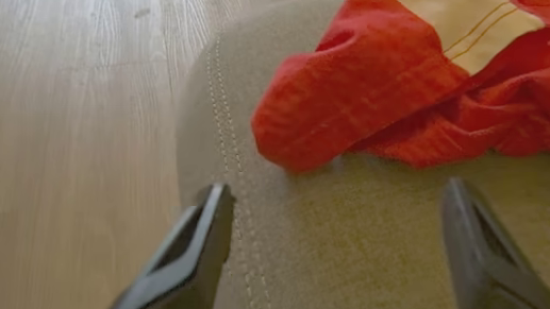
Input: Which one is closer up, the spot at pixel [337, 261] or the spot at pixel [235, 3]?
A: the spot at pixel [235, 3]
B: the spot at pixel [337, 261]
Output: B
Input: Which one is closer up, the spot at pixel [2, 200] or the spot at pixel [21, 120]?
A: the spot at pixel [2, 200]
B: the spot at pixel [21, 120]
Output: A
Input: Which one is closer up, the spot at pixel [393, 6] or the spot at pixel [113, 182]?
A: the spot at pixel [393, 6]
B: the spot at pixel [113, 182]
Output: A
Input: Looking at this photo, what's the depth of the spot at pixel [464, 155]?
A: 56 cm
B: 36 cm
C: 14 cm
D: 23 cm
Output: D
Input: The spot at pixel [235, 3] is how far from the spot at pixel [337, 261]?
A: 228 cm
B: 58 cm
C: 92 cm
D: 144 cm
Output: C
Input: Estimate how far the spot at pixel [21, 120] lies from the spot at pixel [393, 6] in the physical scene.
A: 73 cm
B: 31 cm
C: 113 cm
D: 47 cm
Output: A
Input: how far is it the spot at pixel [2, 200] to the spot at pixel [113, 182]
A: 8 cm
B: 13 cm
C: 38 cm
D: 22 cm
Output: B
